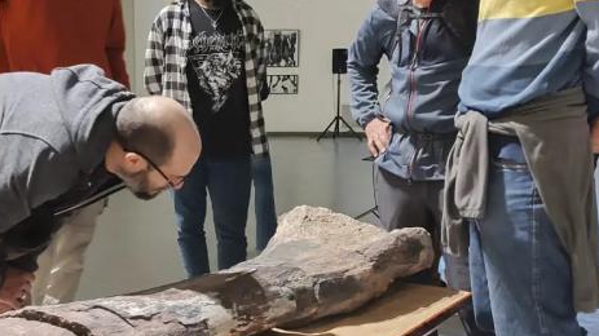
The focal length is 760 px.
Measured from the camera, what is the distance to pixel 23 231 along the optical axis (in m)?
1.72

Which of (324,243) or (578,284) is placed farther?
(324,243)

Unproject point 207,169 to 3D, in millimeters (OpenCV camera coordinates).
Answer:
(-363, 8, 2996)

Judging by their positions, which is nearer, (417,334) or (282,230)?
(417,334)

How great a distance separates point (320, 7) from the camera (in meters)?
9.35

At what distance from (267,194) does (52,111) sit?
1731mm

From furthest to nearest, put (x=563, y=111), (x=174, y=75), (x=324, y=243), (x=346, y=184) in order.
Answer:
(x=346, y=184) → (x=174, y=75) → (x=324, y=243) → (x=563, y=111)

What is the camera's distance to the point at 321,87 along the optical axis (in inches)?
375

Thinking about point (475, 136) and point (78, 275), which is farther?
point (78, 275)

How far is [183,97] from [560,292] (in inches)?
63.6

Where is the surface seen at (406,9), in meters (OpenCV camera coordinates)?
(0.33, -0.49, 2.36)

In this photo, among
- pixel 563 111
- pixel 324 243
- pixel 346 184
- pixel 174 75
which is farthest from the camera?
pixel 346 184

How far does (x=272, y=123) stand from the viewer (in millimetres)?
9512

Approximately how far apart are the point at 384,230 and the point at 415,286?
0.24 metres

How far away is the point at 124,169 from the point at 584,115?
1.03m

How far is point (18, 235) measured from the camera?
1.72 m

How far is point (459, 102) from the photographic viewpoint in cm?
208

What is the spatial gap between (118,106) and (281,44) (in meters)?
7.96

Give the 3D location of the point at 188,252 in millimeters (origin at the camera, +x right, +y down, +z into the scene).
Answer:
(-451, 342, 3083)

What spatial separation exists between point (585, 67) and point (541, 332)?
23.9 inches

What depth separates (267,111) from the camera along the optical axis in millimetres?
9490

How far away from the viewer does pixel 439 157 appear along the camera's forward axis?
7.45 ft

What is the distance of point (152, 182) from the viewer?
1682mm
